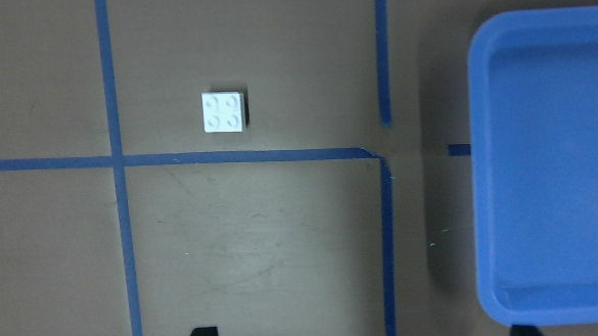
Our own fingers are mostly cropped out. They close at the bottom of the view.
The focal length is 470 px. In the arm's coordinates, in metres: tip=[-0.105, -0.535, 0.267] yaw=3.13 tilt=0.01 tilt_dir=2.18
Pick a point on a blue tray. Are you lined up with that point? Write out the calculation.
Blue tray: pixel (562, 78)
Going straight down, the gripper lands at: (344, 188)
Error right in the picture ≈ 0.192 m
Error up in the picture ≈ 0.095 m
Picture right, in the arm's axes = (cos(yaw), sin(yaw)) = (cos(3.13), sin(3.13)) = (-1.000, 0.012)
Picture up, in the arm's axes = (-sin(yaw), cos(yaw)) = (-0.012, -1.000)
Move = error right · picture right + error up · picture up = 0.192 · (-1.000, 0.012) + 0.095 · (-0.012, -1.000) = (-0.193, -0.093) m
Goal = tip + move = (-0.105, -0.535) + (-0.193, -0.093) = (-0.298, -0.628) m
Distance to move = √((-0.193)² + (-0.093)²) = 0.214 m
Lined up (within 0.02 m)? 0.214 ≥ 0.02, so no
